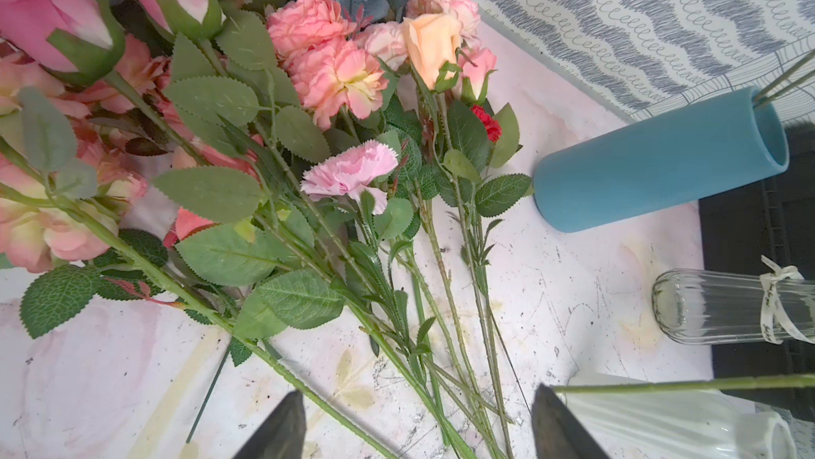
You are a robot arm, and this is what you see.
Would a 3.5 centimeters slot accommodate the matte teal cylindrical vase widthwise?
no

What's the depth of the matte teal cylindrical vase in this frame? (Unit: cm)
32.5

